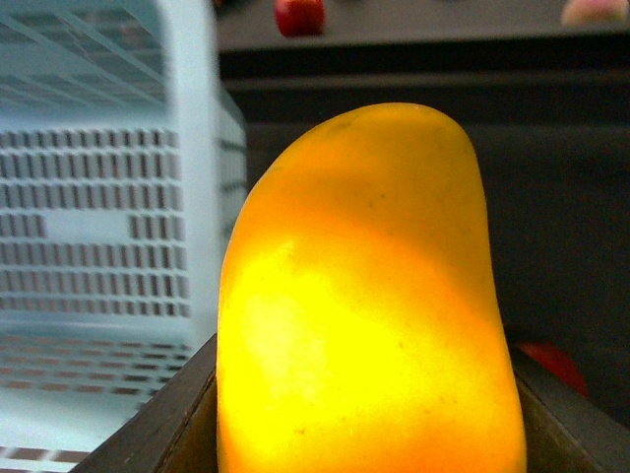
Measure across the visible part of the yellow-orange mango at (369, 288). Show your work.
Actual size ≈ 5.1 cm
Edges: (220, 288), (494, 288)
Size in the image = 494 − 220 = 274 px
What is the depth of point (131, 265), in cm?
37.1
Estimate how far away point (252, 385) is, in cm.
6.5
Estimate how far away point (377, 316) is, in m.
0.06
